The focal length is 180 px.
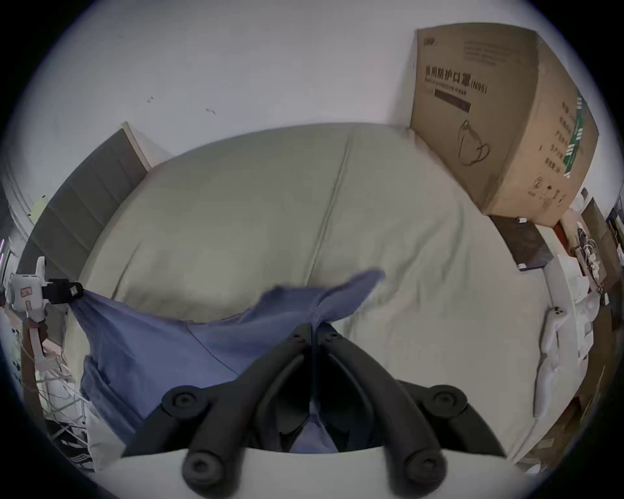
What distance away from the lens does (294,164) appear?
0.47 meters

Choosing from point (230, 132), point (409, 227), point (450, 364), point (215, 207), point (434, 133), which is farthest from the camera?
point (230, 132)

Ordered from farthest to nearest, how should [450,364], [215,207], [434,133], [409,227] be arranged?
[434,133], [215,207], [409,227], [450,364]

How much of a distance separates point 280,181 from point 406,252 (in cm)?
32.3

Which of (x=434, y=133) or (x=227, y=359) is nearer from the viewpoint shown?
(x=227, y=359)

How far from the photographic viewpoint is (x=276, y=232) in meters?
0.33

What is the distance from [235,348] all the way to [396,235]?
0.989ft

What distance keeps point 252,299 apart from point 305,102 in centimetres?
79.4

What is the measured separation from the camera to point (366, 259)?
28.1 centimetres

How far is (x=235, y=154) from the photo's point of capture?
22.87 inches

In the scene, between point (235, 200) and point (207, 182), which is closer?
point (235, 200)

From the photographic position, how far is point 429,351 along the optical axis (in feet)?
0.62

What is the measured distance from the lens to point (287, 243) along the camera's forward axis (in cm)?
31.4

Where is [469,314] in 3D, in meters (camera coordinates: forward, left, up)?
(0.205, -0.244, -0.100)

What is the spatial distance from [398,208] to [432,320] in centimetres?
22.1

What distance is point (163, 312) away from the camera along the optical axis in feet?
0.84

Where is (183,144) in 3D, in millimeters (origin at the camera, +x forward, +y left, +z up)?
(739, 702, 578)

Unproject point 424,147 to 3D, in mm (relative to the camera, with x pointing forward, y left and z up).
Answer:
(514, -401, 368)

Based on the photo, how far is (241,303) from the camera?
25.8cm

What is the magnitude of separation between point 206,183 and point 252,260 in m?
0.37

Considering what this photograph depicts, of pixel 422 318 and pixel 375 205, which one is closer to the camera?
pixel 422 318

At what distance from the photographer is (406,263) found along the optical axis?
26.9 centimetres

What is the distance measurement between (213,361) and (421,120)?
959 millimetres
